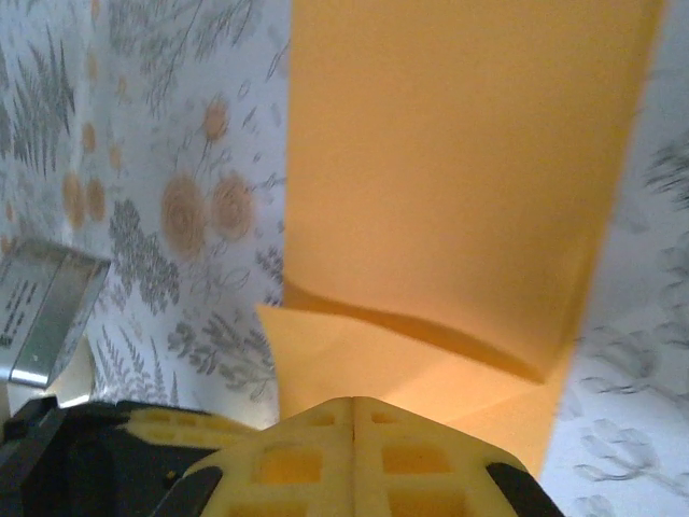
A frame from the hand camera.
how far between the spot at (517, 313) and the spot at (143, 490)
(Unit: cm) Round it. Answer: 13 centimeters
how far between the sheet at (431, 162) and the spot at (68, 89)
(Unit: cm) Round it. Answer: 28 centimeters
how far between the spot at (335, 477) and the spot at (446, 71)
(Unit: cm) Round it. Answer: 10 centimeters
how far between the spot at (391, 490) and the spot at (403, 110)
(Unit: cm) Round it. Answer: 10 centimeters
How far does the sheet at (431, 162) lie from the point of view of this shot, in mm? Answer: 120 millimeters
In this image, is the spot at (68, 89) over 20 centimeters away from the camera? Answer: Yes
